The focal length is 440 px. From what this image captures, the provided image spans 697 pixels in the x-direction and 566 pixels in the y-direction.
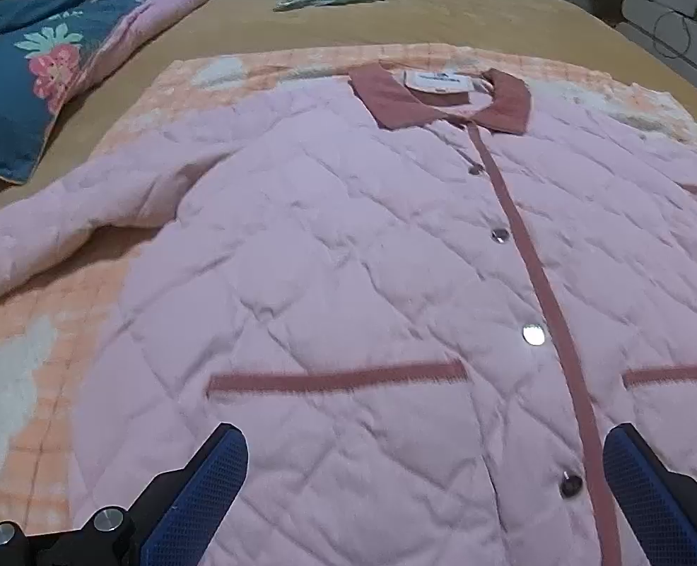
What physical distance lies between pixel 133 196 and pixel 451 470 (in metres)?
0.34

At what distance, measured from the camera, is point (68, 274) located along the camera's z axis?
349mm

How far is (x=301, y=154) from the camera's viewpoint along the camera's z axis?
40.9cm

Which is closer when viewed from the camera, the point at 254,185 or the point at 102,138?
the point at 254,185

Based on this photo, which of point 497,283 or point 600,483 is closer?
point 600,483

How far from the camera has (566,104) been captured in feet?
1.68

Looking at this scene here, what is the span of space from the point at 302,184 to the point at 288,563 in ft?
0.96

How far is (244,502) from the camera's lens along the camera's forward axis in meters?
0.19

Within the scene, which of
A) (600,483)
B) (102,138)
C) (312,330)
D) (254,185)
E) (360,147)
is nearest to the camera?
(600,483)

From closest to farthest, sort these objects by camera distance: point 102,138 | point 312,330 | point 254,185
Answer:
point 312,330 → point 254,185 → point 102,138

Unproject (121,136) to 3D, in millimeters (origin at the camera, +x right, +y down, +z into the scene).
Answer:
(-329, -207, 535)

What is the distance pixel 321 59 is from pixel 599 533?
0.73 m

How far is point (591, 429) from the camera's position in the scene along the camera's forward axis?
206mm

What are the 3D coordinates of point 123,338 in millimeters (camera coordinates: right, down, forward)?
(-145, 32, 250)

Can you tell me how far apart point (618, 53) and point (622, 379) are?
1047 millimetres

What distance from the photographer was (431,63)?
642 millimetres

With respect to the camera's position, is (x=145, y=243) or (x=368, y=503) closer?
(x=368, y=503)

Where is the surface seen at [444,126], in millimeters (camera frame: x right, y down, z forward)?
(103, -176, 457)

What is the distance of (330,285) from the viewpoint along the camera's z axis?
282mm

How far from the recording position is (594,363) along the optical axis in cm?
23.4

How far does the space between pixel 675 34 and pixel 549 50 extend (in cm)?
134.8

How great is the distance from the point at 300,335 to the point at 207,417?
7.3cm

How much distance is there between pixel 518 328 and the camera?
0.833 ft
